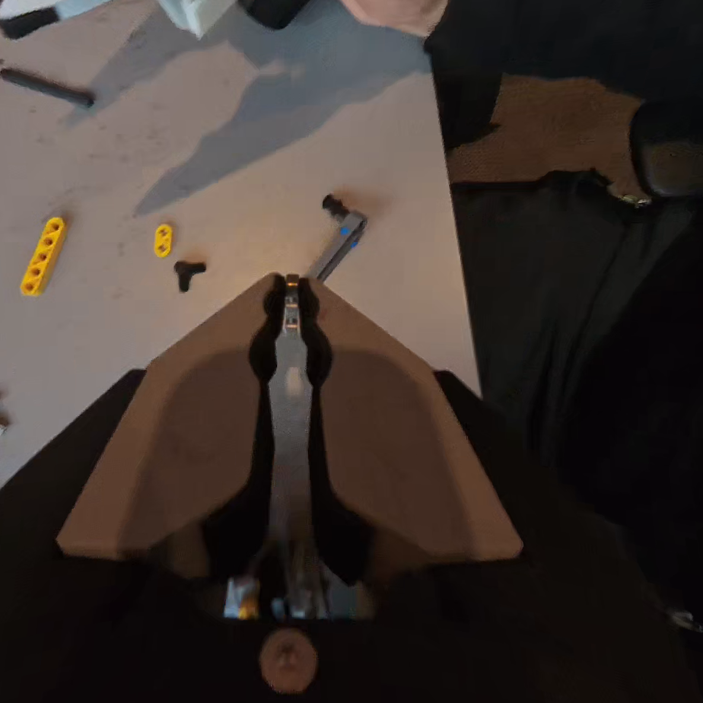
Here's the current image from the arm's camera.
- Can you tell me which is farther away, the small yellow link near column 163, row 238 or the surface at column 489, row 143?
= surface at column 489, row 143
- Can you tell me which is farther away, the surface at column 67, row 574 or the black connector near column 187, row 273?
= black connector near column 187, row 273
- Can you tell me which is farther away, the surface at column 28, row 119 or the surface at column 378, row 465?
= surface at column 28, row 119
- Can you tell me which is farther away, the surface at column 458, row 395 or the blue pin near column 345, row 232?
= blue pin near column 345, row 232
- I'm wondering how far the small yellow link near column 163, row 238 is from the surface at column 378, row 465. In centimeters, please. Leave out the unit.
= 19.5
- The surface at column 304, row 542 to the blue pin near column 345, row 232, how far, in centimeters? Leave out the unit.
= 15.0
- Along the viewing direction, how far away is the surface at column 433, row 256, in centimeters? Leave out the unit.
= 25.6
